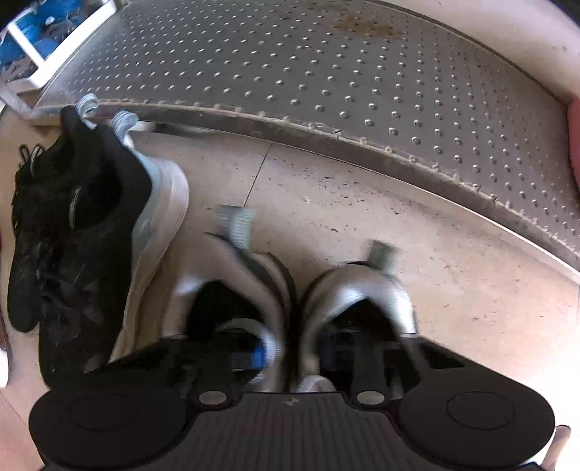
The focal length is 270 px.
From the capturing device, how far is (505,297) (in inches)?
7.11

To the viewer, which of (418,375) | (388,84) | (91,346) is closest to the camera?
(418,375)

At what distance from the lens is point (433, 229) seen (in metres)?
0.196

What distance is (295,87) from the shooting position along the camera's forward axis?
179mm

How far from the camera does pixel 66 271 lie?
0.389 ft

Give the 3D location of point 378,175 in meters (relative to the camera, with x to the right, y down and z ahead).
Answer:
(0.072, -0.060, 0.208)

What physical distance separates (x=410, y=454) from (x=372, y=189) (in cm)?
19.4

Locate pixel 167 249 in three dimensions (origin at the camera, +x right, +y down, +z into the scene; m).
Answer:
(-0.096, 0.000, 0.198)

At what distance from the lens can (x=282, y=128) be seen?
7.14 inches

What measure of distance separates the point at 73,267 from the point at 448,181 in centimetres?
24.9

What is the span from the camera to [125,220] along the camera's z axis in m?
0.138

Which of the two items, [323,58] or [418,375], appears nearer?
[418,375]

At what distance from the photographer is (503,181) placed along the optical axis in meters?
0.159

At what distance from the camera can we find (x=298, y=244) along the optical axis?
0.198 meters

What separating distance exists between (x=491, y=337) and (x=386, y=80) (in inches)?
9.03

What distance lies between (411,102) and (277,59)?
0.115m

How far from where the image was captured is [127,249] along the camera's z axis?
14.6cm

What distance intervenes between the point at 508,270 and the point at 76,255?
12.82 inches

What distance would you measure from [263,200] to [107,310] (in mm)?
140

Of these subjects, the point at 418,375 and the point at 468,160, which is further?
the point at 468,160

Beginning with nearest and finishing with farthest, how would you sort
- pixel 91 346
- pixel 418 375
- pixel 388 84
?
pixel 418 375, pixel 91 346, pixel 388 84

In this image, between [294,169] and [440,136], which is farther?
[294,169]

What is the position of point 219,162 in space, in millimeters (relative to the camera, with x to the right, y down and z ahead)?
(-60, -73, 215)
